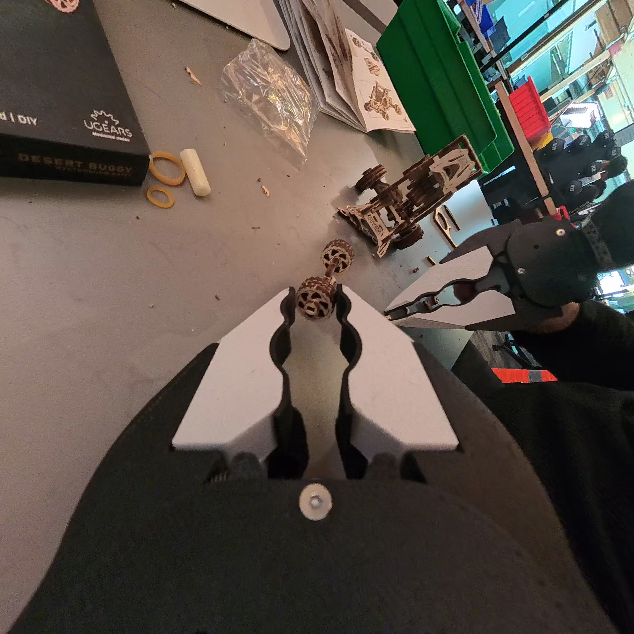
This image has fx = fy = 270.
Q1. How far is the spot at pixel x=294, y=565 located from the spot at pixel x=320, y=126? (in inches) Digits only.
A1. 13.4

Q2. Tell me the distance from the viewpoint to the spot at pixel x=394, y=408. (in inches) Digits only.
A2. 2.8

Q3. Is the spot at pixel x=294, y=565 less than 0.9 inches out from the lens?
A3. No.

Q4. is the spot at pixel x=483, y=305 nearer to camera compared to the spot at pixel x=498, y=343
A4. Yes.

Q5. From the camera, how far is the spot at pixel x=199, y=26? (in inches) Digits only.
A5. 8.2

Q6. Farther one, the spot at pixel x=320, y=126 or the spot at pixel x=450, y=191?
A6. spot at pixel x=320, y=126

